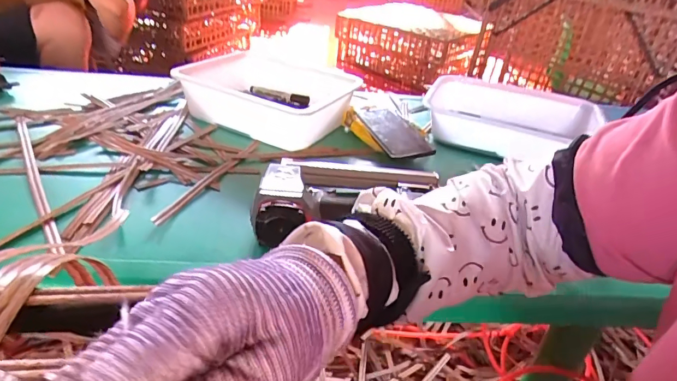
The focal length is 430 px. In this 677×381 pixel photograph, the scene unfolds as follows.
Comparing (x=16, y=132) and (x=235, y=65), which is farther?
(x=235, y=65)

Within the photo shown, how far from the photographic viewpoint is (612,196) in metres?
0.229

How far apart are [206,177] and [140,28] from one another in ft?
6.225

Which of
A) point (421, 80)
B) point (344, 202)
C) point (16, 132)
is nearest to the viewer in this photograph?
point (344, 202)

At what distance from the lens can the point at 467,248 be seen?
262mm

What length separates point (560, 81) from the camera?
1640mm

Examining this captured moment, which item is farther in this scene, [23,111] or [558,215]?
[23,111]

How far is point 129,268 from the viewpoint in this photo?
1.413 ft

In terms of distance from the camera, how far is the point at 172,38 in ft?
6.725

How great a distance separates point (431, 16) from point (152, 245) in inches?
74.92

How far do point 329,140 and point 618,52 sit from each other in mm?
1430

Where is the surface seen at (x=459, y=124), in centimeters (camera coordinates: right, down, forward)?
(20.1, -11.0, 70.7)

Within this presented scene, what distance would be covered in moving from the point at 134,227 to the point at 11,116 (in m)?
0.384

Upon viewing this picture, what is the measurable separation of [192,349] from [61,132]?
651 mm

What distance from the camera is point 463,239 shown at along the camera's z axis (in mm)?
260

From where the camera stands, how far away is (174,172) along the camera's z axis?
0.578 m

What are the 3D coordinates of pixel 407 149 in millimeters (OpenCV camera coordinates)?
(105, -62, 654)

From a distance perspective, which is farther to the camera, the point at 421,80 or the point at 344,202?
the point at 421,80

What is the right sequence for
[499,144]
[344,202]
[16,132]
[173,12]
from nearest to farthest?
1. [344,202]
2. [16,132]
3. [499,144]
4. [173,12]

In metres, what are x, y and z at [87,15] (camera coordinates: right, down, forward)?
(-0.725, -0.504, 1.232)

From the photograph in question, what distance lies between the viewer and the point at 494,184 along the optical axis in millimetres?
291

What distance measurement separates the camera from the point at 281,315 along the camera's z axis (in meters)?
0.155

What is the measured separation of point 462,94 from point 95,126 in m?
0.633
